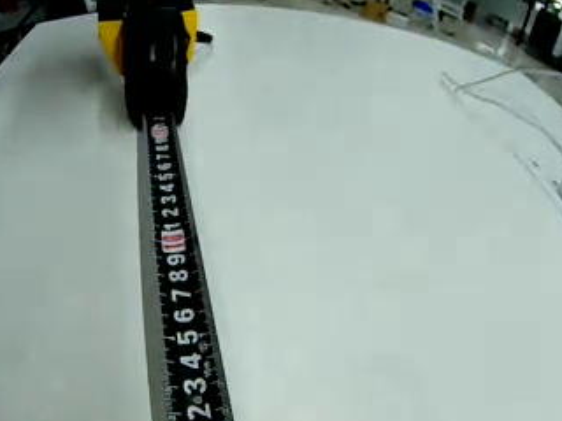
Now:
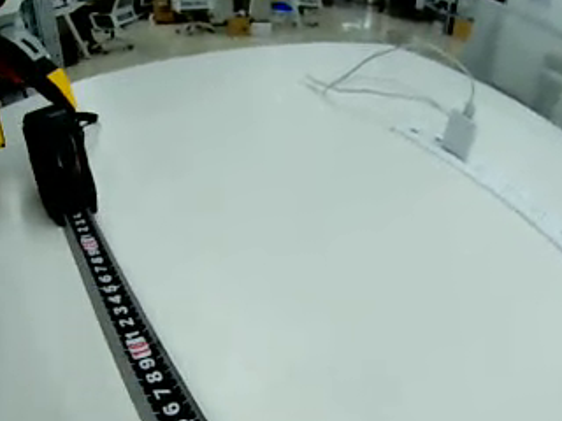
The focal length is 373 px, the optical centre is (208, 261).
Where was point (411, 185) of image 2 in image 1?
[520, 217]
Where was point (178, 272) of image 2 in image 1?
[252, 217]
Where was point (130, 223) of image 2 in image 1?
[212, 147]
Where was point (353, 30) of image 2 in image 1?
[487, 52]
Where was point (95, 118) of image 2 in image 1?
[209, 39]
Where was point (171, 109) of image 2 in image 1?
[292, 54]
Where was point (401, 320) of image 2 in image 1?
[474, 359]
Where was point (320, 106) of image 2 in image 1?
[447, 103]
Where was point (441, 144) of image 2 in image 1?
[558, 189]
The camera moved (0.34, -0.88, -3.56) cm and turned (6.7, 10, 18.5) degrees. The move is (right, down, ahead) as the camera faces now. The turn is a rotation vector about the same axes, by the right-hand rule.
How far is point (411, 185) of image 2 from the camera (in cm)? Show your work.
Same point in image 1: (520, 217)
Lens distortion: too large to triangulate
Depth by eye ≈ 30.7 cm
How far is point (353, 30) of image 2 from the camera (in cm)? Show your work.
Same point in image 1: (487, 52)
Lens distortion: too large to triangulate
Depth by eye ≈ 347.6 cm
